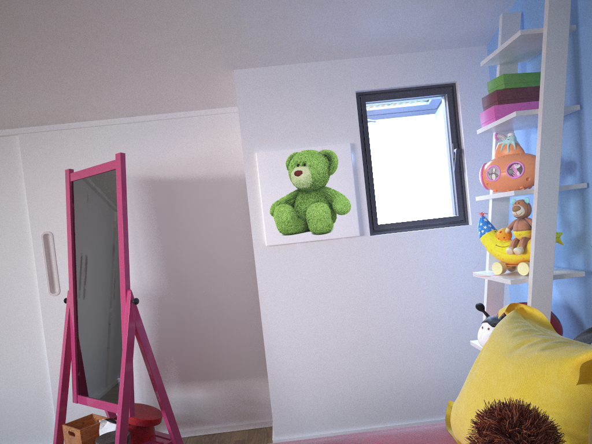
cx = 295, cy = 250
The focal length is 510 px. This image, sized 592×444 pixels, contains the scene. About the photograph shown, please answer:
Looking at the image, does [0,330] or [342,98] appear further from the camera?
[0,330]

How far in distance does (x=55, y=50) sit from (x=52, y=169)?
0.81 m

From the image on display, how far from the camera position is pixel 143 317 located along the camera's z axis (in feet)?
9.15

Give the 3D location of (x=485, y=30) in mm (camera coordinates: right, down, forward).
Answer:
(856, -994, 2314)

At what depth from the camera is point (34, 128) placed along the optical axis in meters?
2.71

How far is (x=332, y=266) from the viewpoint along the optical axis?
2.45 meters

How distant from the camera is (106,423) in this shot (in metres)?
2.38

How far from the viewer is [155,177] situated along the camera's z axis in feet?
9.06

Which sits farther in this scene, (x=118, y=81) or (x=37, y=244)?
(x=37, y=244)

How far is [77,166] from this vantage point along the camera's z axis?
2.74 m

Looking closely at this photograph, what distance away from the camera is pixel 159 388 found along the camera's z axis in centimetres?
227

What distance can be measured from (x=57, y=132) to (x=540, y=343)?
8.42ft

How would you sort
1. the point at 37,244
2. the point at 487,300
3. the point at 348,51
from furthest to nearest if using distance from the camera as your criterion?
the point at 37,244, the point at 348,51, the point at 487,300

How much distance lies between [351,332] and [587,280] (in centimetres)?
104

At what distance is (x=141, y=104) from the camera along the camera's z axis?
2.62 meters

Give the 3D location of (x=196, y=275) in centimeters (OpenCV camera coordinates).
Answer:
(-54, 14, 279)

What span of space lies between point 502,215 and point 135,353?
1.99m

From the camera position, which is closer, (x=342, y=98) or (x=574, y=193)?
(x=574, y=193)

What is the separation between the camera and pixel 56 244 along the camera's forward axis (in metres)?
2.75

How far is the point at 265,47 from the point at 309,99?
1.03 ft

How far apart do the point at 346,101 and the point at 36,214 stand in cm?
174

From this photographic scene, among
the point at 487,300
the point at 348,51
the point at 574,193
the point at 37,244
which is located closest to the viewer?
the point at 574,193

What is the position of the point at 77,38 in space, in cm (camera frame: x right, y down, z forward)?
(-87, -84, 204)
